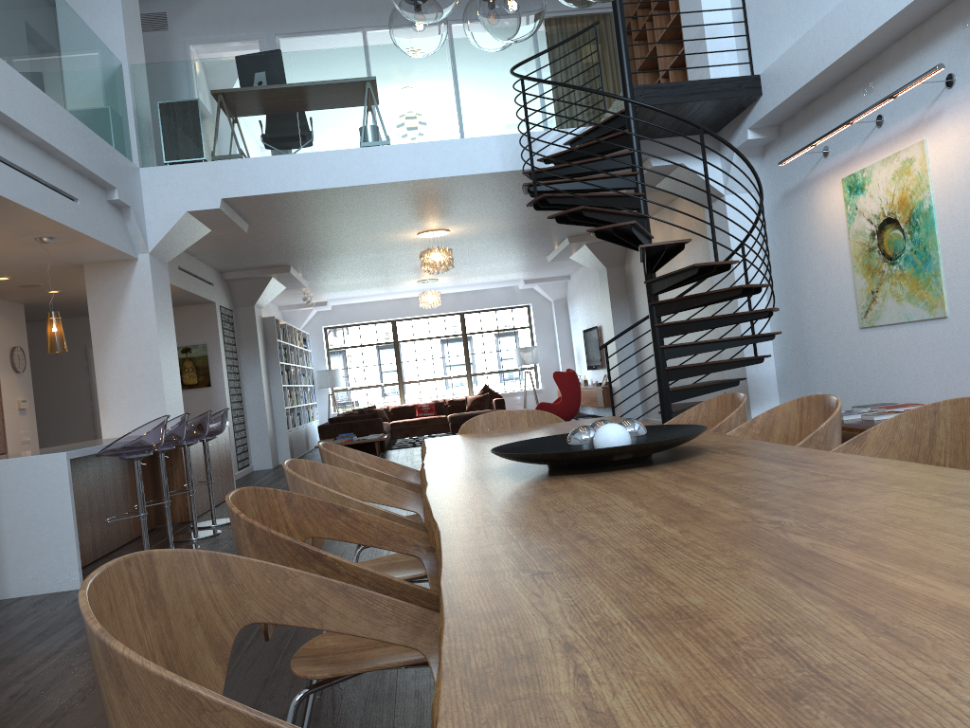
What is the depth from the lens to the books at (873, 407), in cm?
613.8
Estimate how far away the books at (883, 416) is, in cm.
549.0
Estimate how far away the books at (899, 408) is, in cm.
581.9
